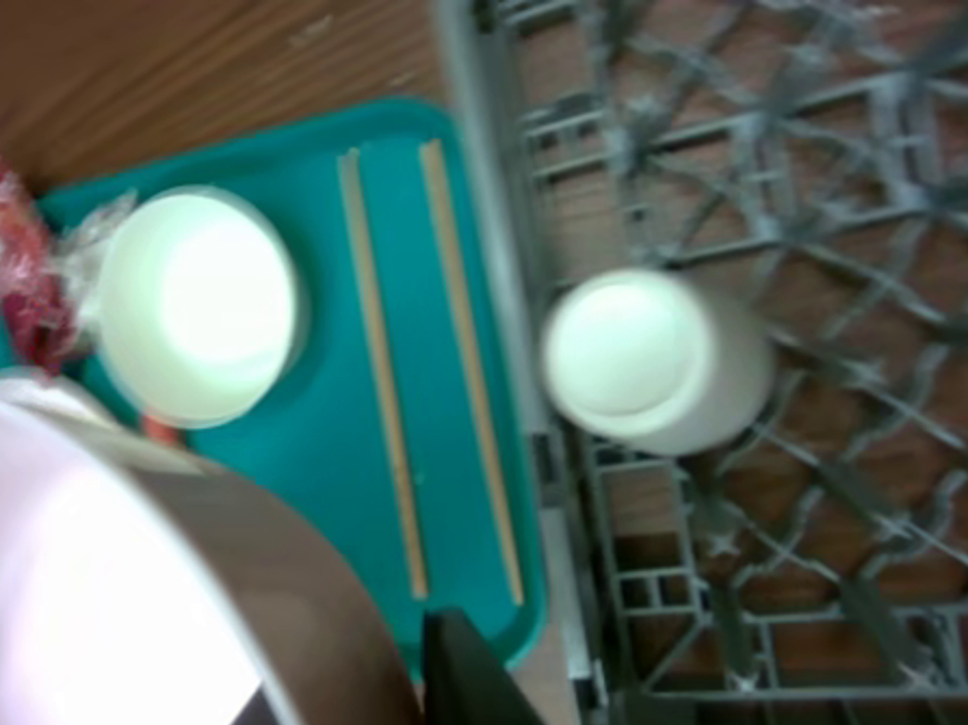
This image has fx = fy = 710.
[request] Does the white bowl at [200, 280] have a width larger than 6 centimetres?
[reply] yes
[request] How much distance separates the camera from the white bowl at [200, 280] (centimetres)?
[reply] The camera is 38.2 centimetres from the white bowl at [200, 280].
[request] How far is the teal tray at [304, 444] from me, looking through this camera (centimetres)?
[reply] Roughly 40.1 centimetres from the viewpoint.
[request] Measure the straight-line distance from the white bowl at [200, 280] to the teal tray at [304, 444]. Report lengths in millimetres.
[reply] 108 millimetres or so.
